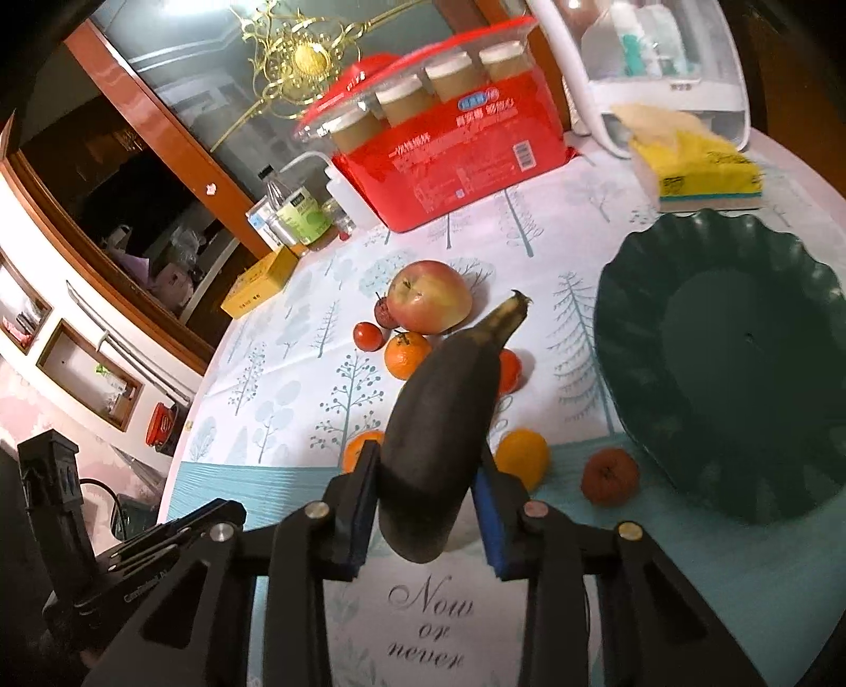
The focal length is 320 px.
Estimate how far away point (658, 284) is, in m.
0.19
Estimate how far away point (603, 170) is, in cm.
30.5
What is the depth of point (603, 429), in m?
0.17
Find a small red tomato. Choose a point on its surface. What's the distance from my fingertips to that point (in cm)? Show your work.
Where the fingertips would meet: at (427, 452), depth ≈ 12.9 cm
Small red tomato: at (509, 363), depth ≈ 20.5 cm
Ahead = object depth − fingertip depth = 20.5 − 12.9 = 7.6 cm
Right of the fingertips ≈ 5.4 cm
Down from the fingertips ≈ -3.6 cm
Straight-line distance = √(ahead² + right² + down²) = √(7.6² + 5.4² + (-3.6)²) = 10.0 cm
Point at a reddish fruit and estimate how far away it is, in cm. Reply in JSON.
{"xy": [612, 475], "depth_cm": 13.3}
